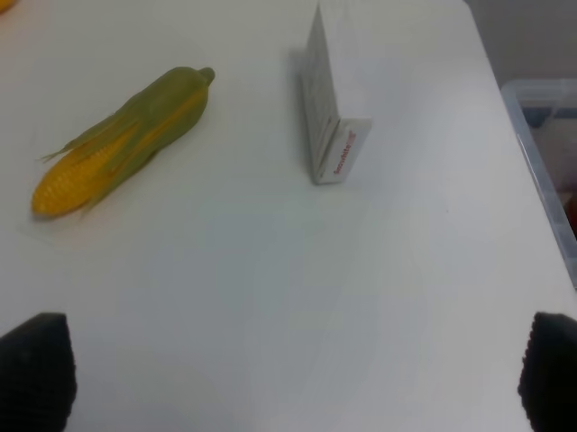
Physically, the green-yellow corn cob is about 195 millimeters in length.
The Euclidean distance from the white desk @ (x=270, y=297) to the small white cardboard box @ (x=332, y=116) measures 151 millimeters.
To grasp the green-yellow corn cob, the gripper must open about 47 millimeters.
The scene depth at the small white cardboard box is 438 millimeters.
